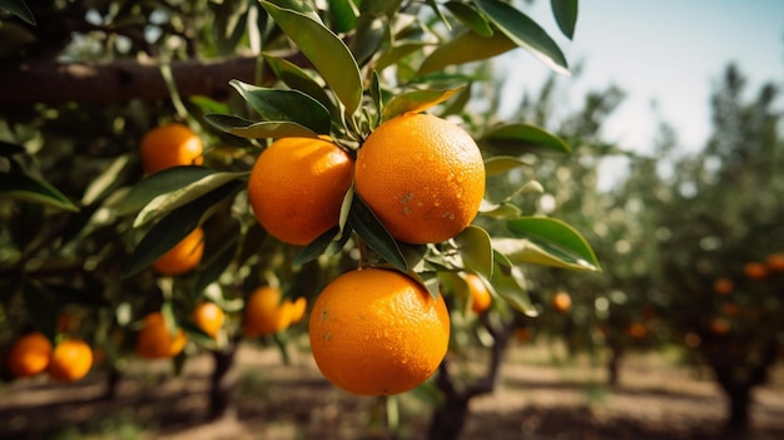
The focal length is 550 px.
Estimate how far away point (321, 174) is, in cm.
33.0
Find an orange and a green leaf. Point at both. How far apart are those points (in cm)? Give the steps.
Orange: at (378, 332), depth ≈ 31.0 cm
Green leaf: at (175, 228), depth ≈ 37.0 cm
Difference in the image plane ≈ 15.0 cm
Depth difference = 37.0 - 31.0 = 6.0 cm
Total distance = √(difference in the image plane² + depth difference²) = √(15.0² + 6.0²) = 16.2 cm
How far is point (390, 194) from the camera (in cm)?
30.0
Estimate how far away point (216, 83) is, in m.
0.47
